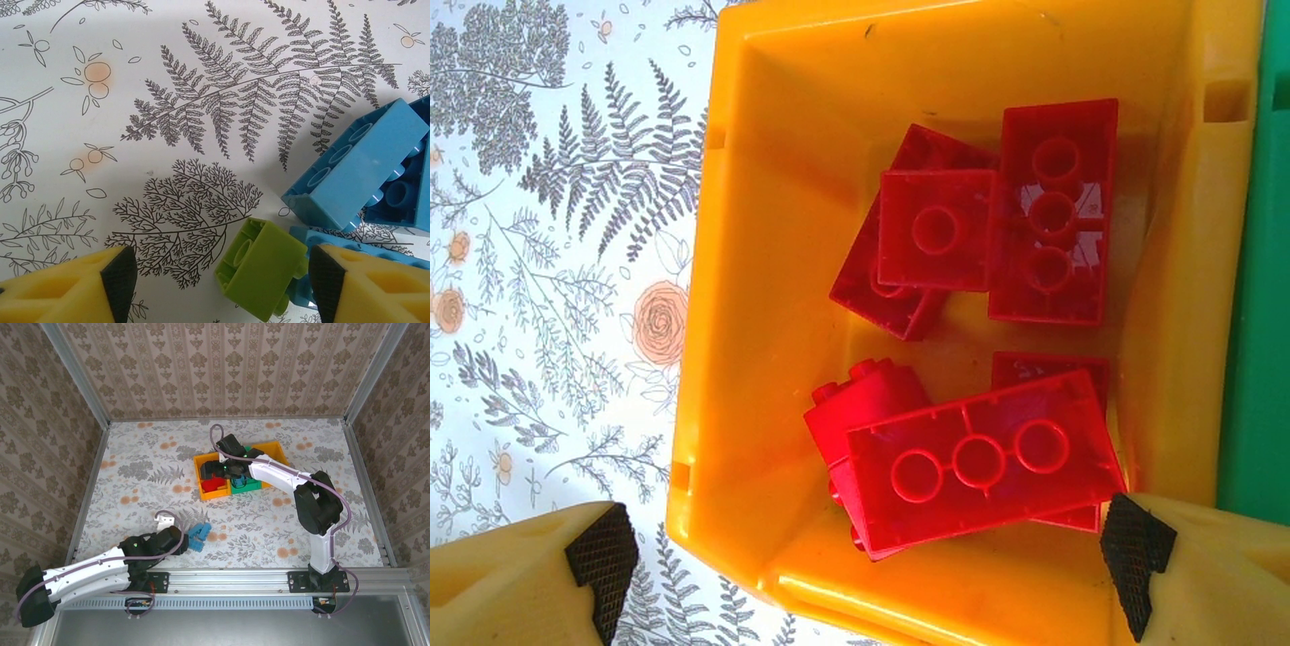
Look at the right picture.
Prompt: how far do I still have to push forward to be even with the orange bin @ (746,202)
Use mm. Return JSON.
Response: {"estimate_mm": 71}

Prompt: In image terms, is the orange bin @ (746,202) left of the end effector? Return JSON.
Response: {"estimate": true}

